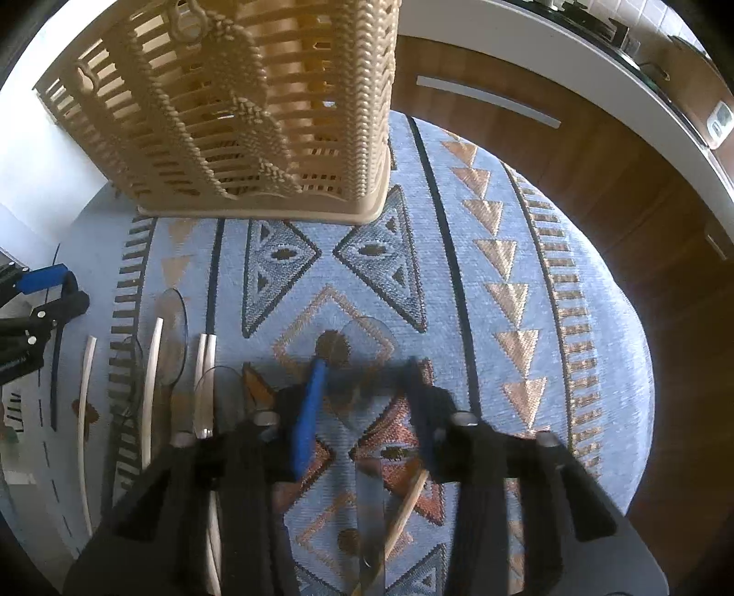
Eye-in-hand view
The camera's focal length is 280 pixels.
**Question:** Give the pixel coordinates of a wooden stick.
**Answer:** 404,518

